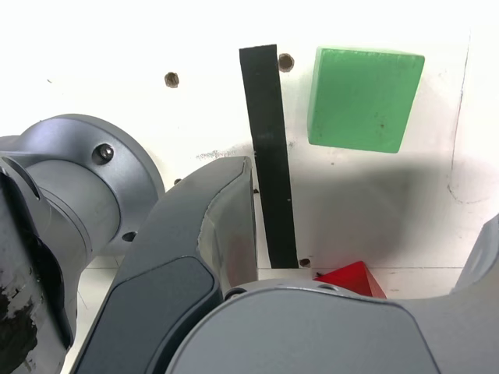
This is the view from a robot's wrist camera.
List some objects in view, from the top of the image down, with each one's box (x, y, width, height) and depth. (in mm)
green block: [308, 48, 116, 105]; 125 mm
red pyramid block: [314, 261, 73, 38]; 202 mm

